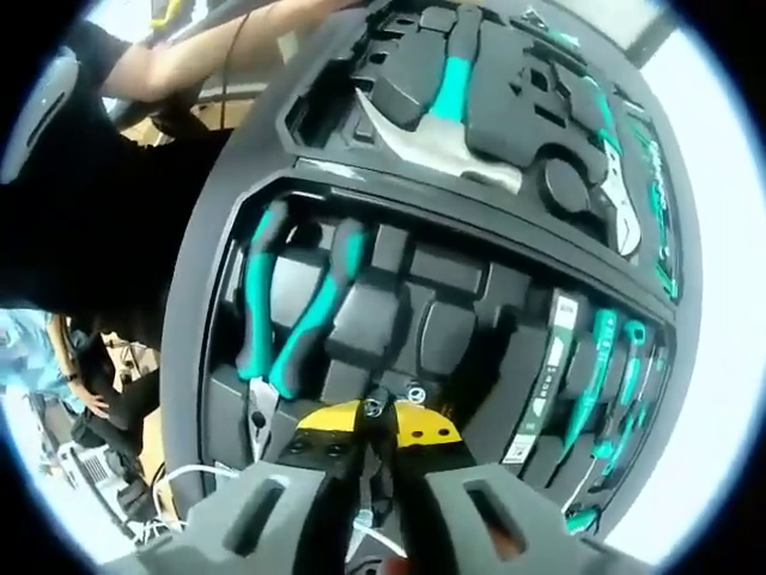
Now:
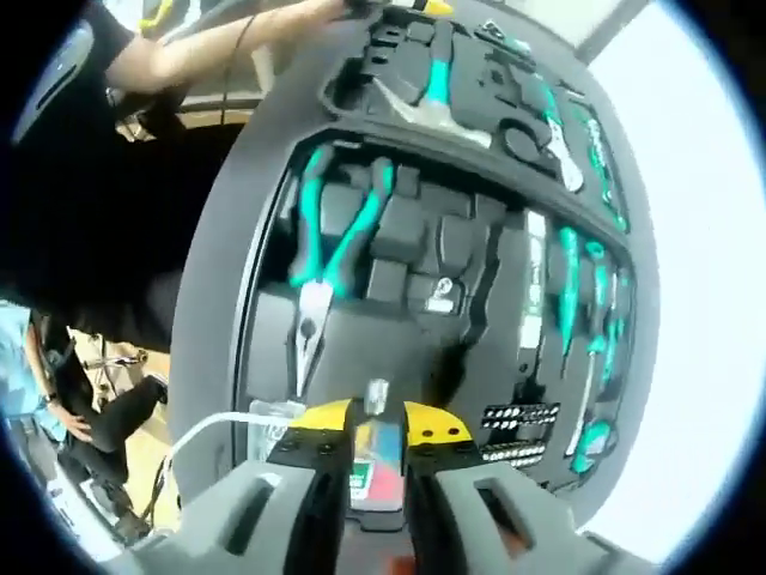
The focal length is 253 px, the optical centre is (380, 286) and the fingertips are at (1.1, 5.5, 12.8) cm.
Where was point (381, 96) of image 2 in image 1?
[366, 116]
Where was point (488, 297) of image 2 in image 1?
[476, 413]
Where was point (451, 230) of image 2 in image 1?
[440, 321]
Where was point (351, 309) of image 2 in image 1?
[300, 411]
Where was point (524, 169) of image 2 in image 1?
[560, 230]
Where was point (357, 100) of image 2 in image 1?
[342, 116]
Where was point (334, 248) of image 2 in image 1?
[284, 342]
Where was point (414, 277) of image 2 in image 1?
[383, 377]
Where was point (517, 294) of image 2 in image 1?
[516, 407]
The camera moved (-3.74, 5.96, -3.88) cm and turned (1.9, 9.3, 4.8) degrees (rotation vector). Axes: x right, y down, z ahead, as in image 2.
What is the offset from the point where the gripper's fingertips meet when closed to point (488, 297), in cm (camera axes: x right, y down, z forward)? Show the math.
Same point in image 1: (476, 413)
Lens distortion: too large to triangulate
Estimated depth ≈ 15.3 cm
Right of the camera ≈ 7.0 cm
Down from the camera ≈ 0.7 cm
From the fingertips = (right, down, depth) − fingertips = (7.0, 0.7, 15.3) − (1.1, 5.5, 12.8) = (5.9, -4.8, 2.5) cm
Between the fingers? no
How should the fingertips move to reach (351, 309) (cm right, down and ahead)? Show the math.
Same point in image 1: (300, 411)
Lens distortion: too large to triangulate
Estimated depth ≈ 14.2 cm
Right of the camera = (x − centre x) × depth / focal length = (351 − 380) × 14.2 / 253 = -1.6 cm
Down from the camera = (y − centre y) × depth / focal length = (309 − 286) × 14.2 / 253 = 1.3 cm
From the fingertips = (right, down, depth) − fingertips = (-1.6, 1.3, 14.2) − (1.1, 5.5, 12.8) = (-2.7, -4.2, 1.4) cm
Between the fingers? no
